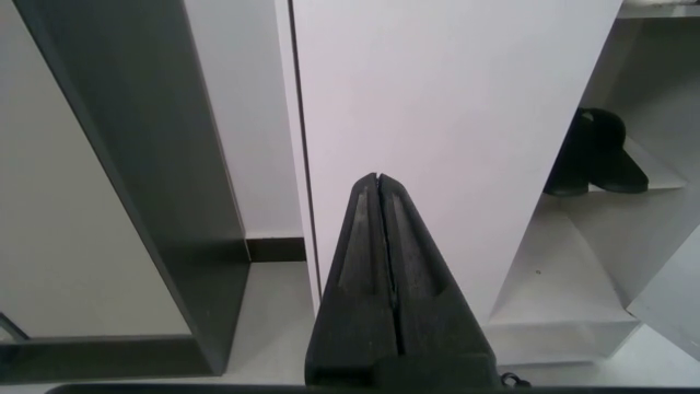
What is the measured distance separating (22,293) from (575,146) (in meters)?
0.714

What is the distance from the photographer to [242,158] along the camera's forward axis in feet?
2.004

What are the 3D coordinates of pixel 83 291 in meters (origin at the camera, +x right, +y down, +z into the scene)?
(-0.316, 0.109, 0.440)

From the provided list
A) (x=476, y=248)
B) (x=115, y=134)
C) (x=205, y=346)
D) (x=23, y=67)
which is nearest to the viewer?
(x=23, y=67)

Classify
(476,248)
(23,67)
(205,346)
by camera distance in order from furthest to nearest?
1. (205,346)
2. (476,248)
3. (23,67)

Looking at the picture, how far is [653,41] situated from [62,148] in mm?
698

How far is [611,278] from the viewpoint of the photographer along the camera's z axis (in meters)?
0.553

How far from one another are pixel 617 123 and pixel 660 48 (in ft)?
0.372

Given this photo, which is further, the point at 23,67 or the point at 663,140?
the point at 663,140

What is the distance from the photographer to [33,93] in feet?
0.932

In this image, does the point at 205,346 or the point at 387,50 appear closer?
the point at 387,50

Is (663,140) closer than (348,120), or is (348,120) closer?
(348,120)

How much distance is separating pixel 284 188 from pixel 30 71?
410 millimetres

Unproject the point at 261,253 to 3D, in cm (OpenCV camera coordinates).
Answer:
(-17.4, 10.8, 76.0)

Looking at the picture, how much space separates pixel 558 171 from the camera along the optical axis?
43.3 cm

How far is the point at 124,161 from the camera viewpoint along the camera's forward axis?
34.6 centimetres

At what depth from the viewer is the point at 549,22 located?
10.28 inches

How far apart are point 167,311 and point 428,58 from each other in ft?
1.405

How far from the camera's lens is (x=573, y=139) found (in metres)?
0.478

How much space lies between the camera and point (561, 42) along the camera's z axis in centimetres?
27.0

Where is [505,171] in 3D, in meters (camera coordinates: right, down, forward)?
(0.152, -0.028, 0.343)

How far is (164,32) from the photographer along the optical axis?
42.1 cm

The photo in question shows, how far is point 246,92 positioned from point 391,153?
1.007 feet
